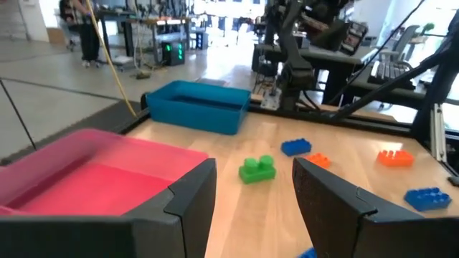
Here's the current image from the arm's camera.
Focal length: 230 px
**Question:** On the wrist camera, does the arm need to shift up or down to be pointed dead at the blue block seen at (x=426, y=199)? Reply in plain English.
**Answer:** Seen from the hand camera, aiming at the blue block seen at (x=426, y=199) calls for a shift down.

**Question:** For alignment with the pink tray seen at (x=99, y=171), how much vertical motion in the tool frame does the gripper need? Reply in plain English.
**Answer:** For the arm to point straight at the pink tray, its up/down shift in the gripper's own frame is 15.9 centimetres down.

**Question:** left/right distance from the fingertips to the pink tray
Reply in plain English.
**Answer:** For the fingers to line up with the pink tray, the hand should shift 25.4 centimetres left.

**Question:** In this picture, the small green studded brick is left of the gripper or right? Reply in plain English.
**Answer:** Horizontally, the small green studded brick is offset from the gripper to the right.

**Question:** What lateral offset separates the blue block seen at (x=426, y=199) from the gripper's fingertips? Reply in plain English.
**Answer:** The side-to-side move that centers the gripper on the blue block seen at (x=426, y=199) is 32.0 centimetres right.

**Question:** would 38 centimetres of forward travel leave the gripper short of the small green studded brick
Answer yes or no.
**Answer:** No.

